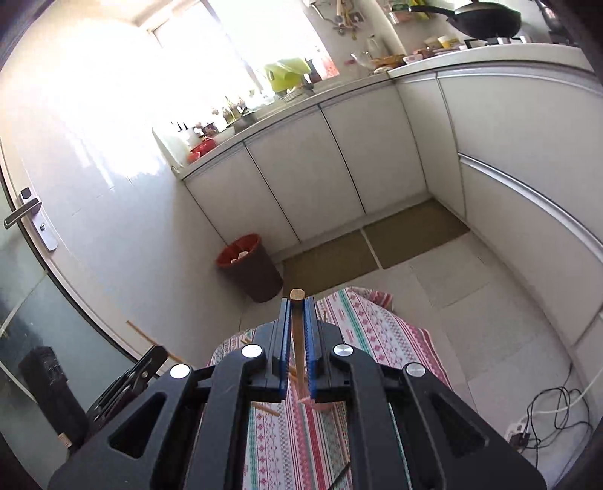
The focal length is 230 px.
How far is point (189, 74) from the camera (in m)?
1.229
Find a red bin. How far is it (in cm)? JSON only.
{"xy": [254, 273], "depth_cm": 111.2}
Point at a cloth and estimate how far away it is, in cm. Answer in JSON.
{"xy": [298, 444], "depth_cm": 35.2}
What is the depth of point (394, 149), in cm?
103.2
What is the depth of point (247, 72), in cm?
128.8
